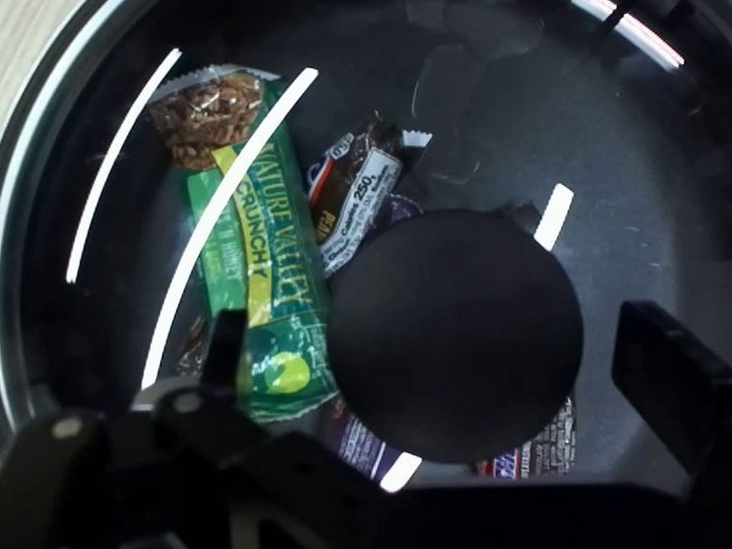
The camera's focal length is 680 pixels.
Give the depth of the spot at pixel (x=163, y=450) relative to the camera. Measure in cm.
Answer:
10.9 cm
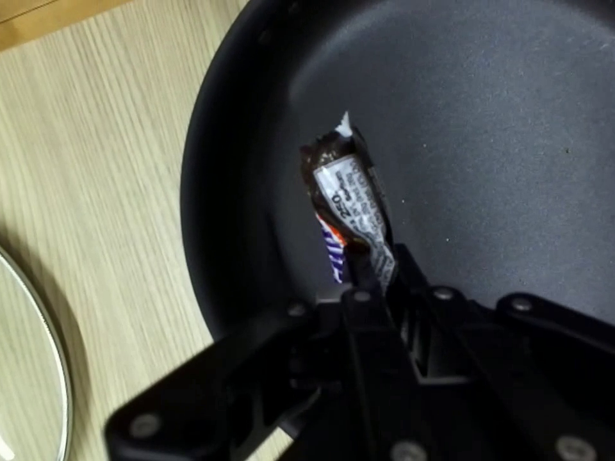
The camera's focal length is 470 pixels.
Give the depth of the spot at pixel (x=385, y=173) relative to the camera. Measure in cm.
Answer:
26.0 cm
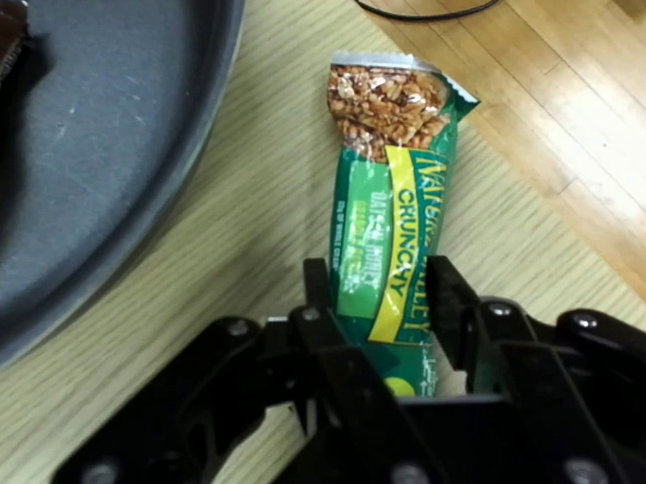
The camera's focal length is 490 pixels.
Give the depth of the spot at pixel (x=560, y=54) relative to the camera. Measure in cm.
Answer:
112.8 cm
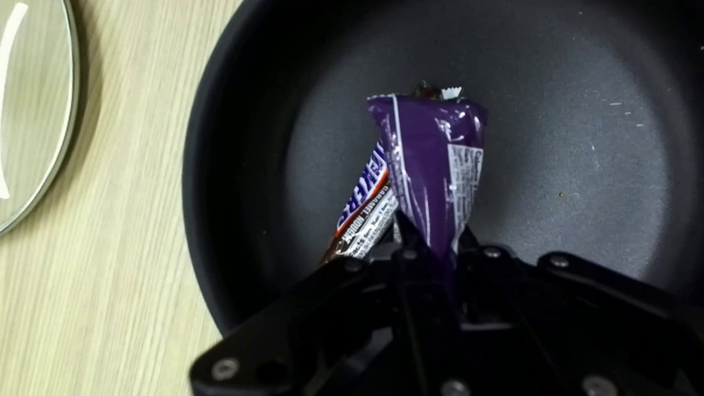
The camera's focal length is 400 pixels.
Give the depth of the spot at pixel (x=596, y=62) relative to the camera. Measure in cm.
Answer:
21.4 cm
